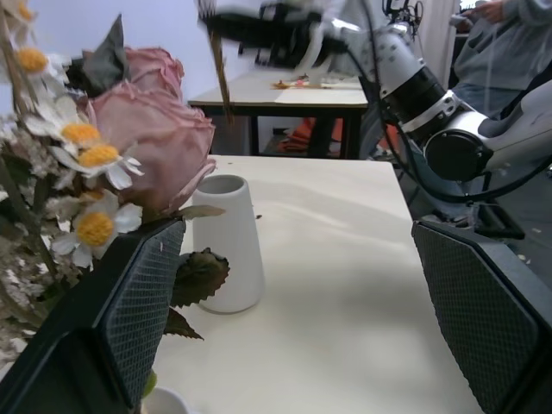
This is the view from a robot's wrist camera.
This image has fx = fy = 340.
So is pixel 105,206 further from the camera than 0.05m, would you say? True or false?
true
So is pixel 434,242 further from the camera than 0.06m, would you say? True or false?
true
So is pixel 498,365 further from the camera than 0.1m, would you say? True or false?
false
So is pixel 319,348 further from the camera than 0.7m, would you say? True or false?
false
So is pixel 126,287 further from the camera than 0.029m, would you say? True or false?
true
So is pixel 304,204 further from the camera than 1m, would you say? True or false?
false
